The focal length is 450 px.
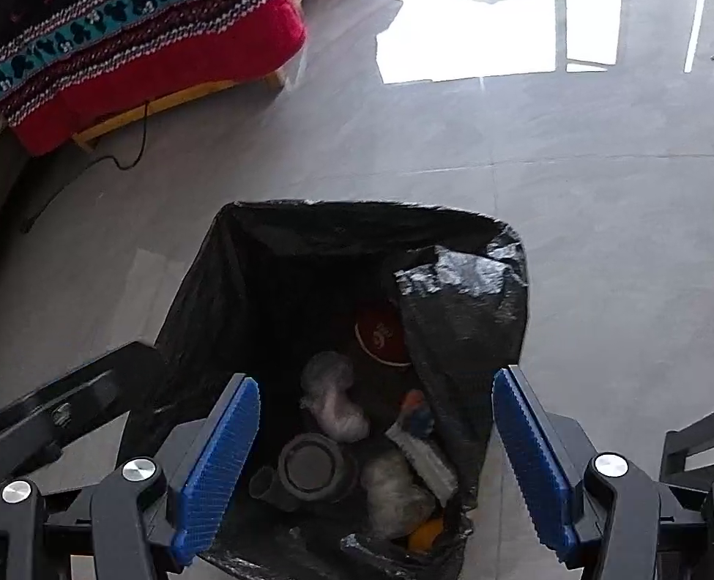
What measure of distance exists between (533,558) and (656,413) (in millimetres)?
226

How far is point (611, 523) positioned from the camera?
0.058 meters

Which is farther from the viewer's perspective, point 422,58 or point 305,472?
point 422,58

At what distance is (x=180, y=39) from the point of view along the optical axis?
785 millimetres

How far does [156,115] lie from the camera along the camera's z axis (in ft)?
3.613

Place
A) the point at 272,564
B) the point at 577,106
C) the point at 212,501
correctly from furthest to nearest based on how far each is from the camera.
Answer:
1. the point at 577,106
2. the point at 272,564
3. the point at 212,501

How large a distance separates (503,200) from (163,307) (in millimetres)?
603

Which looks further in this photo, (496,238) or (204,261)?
(204,261)

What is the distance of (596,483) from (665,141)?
2.550 ft

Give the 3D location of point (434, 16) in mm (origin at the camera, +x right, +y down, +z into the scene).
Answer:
(187, -676, 955)

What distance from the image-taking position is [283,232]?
0.477 metres

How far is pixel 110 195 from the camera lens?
38.77 inches

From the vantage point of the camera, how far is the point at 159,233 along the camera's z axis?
0.850 m

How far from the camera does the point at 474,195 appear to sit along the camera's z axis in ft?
2.190

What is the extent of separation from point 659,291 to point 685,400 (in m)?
0.154

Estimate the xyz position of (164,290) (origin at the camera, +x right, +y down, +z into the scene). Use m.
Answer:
(-0.353, 0.004, 0.772)

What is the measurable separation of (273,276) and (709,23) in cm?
119.0

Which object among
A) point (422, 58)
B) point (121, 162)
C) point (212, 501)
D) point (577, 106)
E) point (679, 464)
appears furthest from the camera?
point (121, 162)

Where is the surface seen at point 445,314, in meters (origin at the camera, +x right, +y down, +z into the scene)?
(0.062, 0.018, 0.314)

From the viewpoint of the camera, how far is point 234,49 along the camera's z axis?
0.807 meters

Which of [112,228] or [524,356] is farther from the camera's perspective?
[112,228]

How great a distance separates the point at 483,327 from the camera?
0.311 metres

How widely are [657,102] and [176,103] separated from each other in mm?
1077
